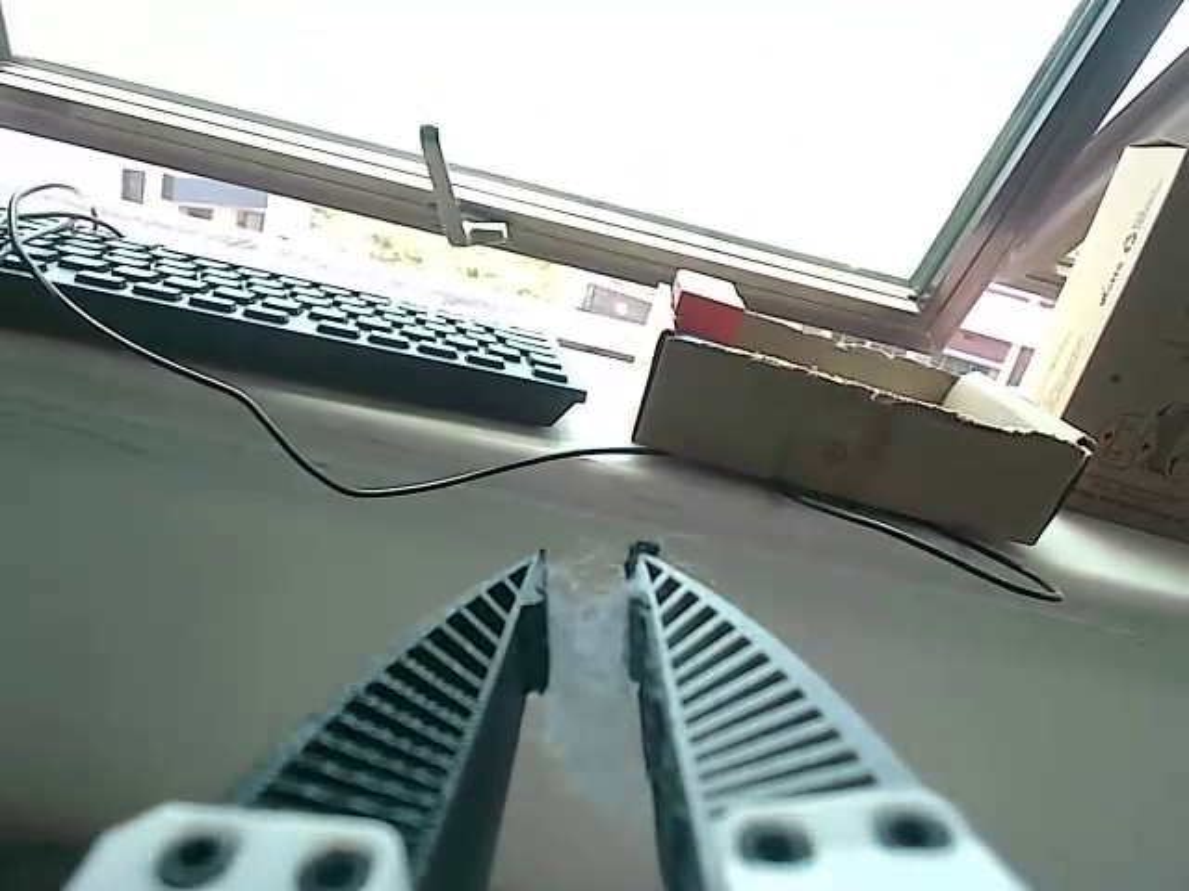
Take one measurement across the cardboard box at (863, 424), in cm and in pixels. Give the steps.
Real size ≈ 18.1 cm
Edge pixels: (653, 368), (1072, 481)
Size in the image = sqrt((1072 - 653)^2 + (481 - 368)^2) = 434 px
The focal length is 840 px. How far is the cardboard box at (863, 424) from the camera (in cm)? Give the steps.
Distance from the camera = focal length * real size / size in the image = 840 * 18.1 / 434 = 35.0 cm
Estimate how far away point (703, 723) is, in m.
0.10
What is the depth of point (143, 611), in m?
0.39
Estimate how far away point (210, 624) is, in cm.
38.9
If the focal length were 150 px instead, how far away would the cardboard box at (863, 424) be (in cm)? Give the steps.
Distance from the camera = focal length * real size / size in the image = 150 * 18.1 / 434 = 6.3 cm
